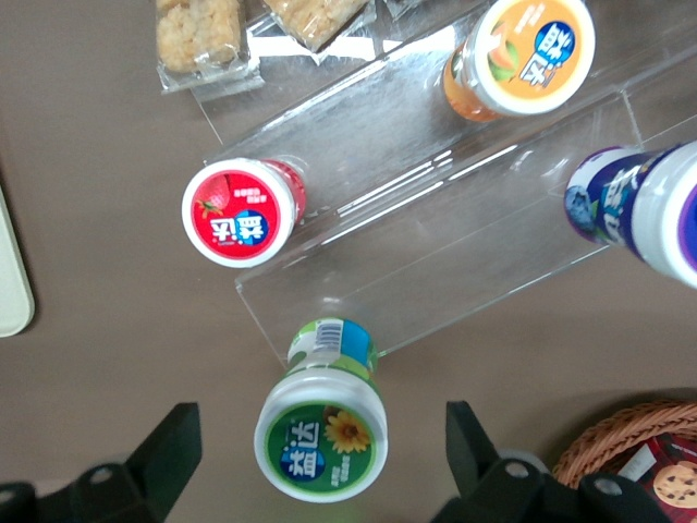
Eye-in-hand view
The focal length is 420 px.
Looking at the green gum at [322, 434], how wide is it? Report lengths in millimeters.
50 millimeters
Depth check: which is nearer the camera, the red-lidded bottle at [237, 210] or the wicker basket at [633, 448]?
the red-lidded bottle
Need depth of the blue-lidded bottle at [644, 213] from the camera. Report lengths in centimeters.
15.4 centimeters
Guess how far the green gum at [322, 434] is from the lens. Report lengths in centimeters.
16.6 centimeters
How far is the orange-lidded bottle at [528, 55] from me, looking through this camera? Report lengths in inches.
7.4 inches
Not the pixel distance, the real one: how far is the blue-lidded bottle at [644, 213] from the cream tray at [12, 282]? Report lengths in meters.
0.499 meters
